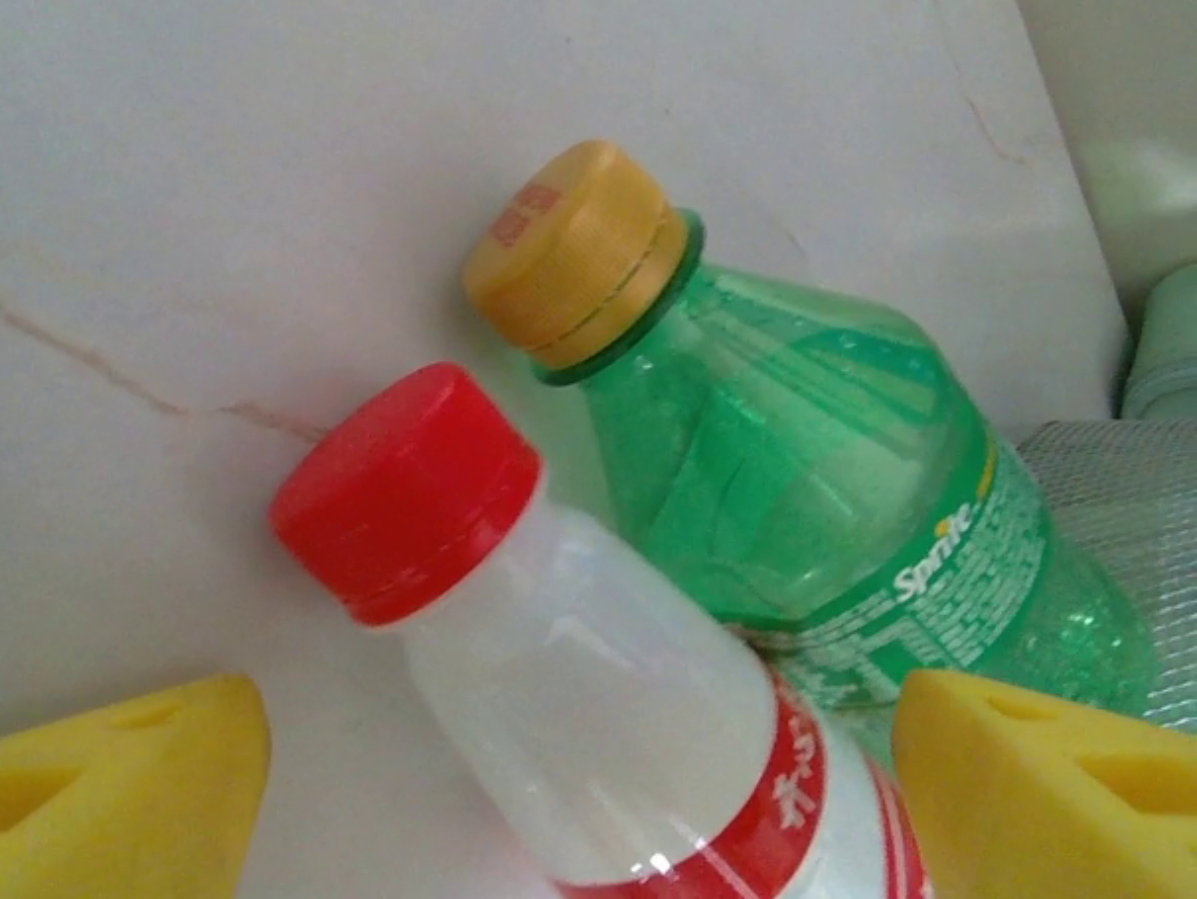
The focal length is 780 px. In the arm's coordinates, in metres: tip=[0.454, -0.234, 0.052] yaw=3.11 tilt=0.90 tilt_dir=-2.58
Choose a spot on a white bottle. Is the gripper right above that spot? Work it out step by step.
White bottle: at (605, 722)
Where the gripper would land: (579, 712)
Gap right in the picture ≈ 0.000 m
Gap up in the picture ≈ 0.000 m
Picture right, in the arm's axes = (cos(yaw), sin(yaw)) = (cos(3.11), sin(3.11)) = (-1.000, 0.032)
Picture up, in the arm's axes = (-sin(yaw), cos(yaw)) = (-0.032, -1.000)
Move = gap right × picture right + gap up × picture up = 0.000 × (-1.000, 0.032) + 0.000 × (-0.032, -1.000) = (0.000, 0.000) m
Target = tip + move = (0.454, -0.234) + (0.000, 0.000) = (0.454, -0.234) m
Length of the move = √(0.000² + 0.000²) = 0.000 m
Lined up (within 0.02 m)? 0.000 < 0.02, so yes
